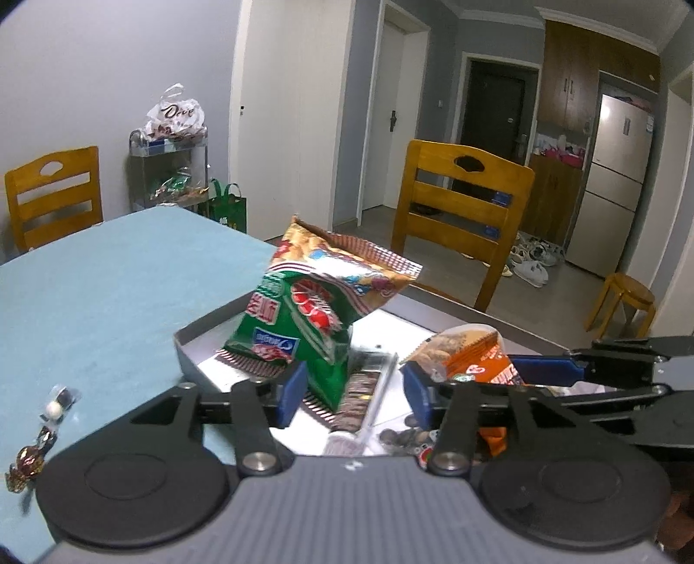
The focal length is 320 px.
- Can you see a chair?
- Yes
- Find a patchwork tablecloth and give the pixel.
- No patchwork tablecloth in view
